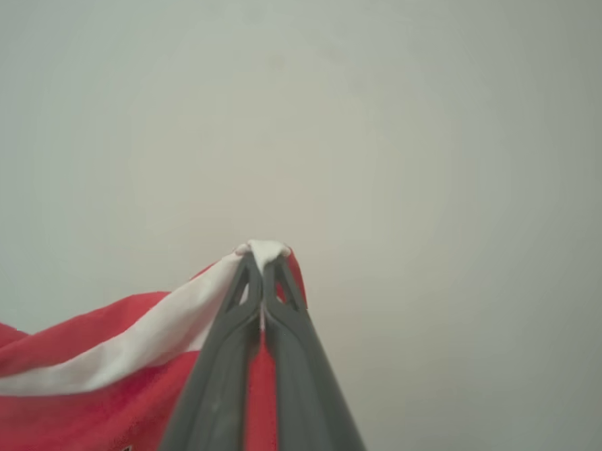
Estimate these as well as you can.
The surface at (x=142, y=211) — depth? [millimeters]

459

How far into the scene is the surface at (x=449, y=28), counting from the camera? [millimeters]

370

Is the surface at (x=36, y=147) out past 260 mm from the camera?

Yes.

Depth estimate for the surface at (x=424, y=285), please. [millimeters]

348

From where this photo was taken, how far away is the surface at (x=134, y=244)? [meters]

0.468

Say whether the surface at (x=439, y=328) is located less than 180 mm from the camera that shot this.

No.

